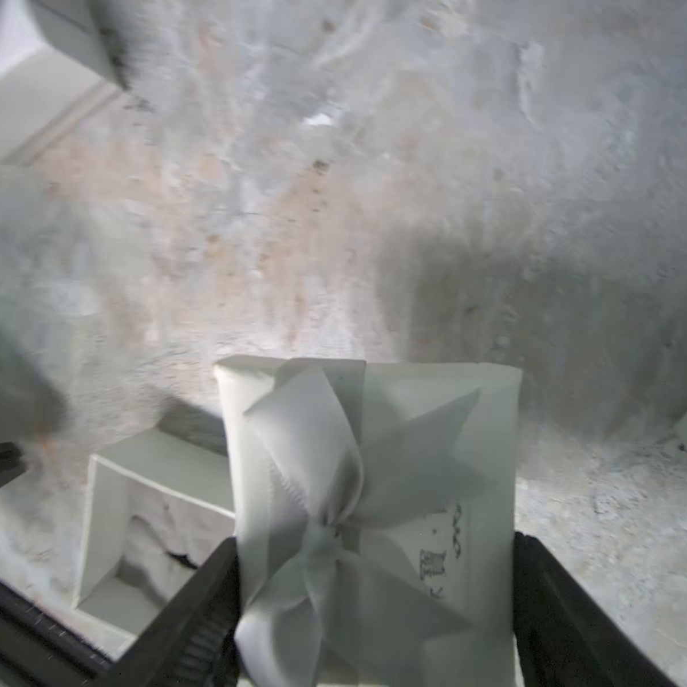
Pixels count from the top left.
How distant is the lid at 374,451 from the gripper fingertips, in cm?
3.7 centimetres.
